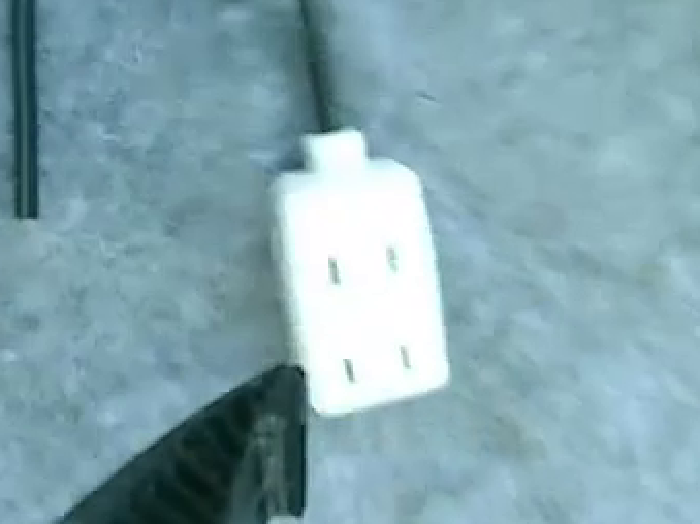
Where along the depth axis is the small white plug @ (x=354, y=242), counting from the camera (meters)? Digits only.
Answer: 0.192
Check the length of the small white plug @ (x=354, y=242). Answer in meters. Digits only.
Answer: 0.058
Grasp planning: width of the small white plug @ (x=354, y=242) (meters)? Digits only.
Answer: 0.032
